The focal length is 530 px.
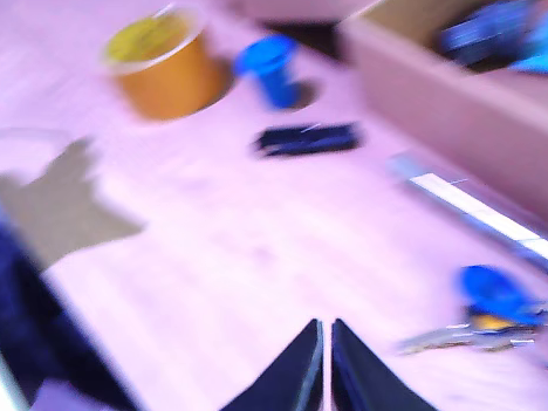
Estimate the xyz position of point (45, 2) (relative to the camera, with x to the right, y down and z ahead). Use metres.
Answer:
(-0.276, -0.246, 0.683)

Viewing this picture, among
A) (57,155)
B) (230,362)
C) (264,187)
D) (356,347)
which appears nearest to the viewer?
(356,347)

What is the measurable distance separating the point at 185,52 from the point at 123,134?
0.084m

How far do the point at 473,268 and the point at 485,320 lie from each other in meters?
0.026

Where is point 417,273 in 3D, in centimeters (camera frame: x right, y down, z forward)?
(7.3, 3.5, 26.7)

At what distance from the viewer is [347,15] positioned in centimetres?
32.6

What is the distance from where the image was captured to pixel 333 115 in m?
0.375

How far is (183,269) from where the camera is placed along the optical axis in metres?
0.318

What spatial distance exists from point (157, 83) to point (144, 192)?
0.087 metres

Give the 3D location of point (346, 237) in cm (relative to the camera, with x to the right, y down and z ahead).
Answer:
(4.1, 1.8, 29.8)

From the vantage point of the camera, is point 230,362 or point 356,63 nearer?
point 230,362

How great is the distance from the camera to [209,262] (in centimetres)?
31.6

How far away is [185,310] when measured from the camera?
0.971ft

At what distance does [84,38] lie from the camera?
579 millimetres

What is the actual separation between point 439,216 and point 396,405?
215 millimetres

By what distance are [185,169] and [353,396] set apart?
307mm

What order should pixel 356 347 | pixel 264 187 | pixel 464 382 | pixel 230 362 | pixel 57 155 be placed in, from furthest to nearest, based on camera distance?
pixel 57 155, pixel 264 187, pixel 230 362, pixel 464 382, pixel 356 347

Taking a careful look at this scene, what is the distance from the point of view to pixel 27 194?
41.6 centimetres

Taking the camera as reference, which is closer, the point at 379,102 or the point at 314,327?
the point at 314,327

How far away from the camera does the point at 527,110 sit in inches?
8.92

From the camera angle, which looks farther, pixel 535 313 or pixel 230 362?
pixel 230 362

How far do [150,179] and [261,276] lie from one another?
133 millimetres

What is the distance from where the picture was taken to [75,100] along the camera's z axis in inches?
19.53
